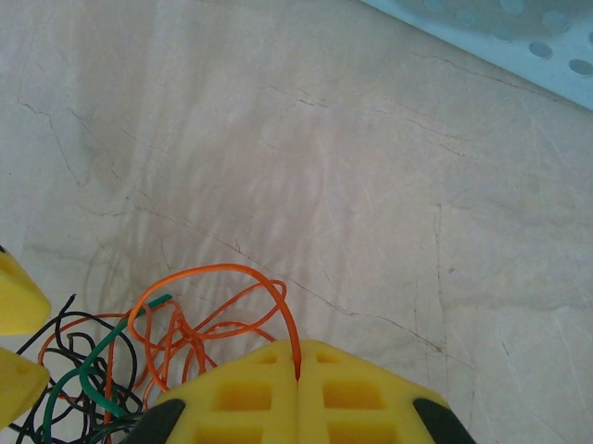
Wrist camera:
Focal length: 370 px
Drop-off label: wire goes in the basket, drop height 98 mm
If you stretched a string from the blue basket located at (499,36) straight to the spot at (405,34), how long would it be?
4.7cm
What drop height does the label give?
98 mm
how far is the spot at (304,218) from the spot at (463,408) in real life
9.8cm
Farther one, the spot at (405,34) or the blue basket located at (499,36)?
the spot at (405,34)
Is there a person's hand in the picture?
No
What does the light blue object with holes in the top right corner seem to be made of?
Plastic
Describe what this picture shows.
Yellow gripper fingers are near a tangle of orange, black and green wires on a pale, veined surface, with part of a light blue perforated object in the top right corner.
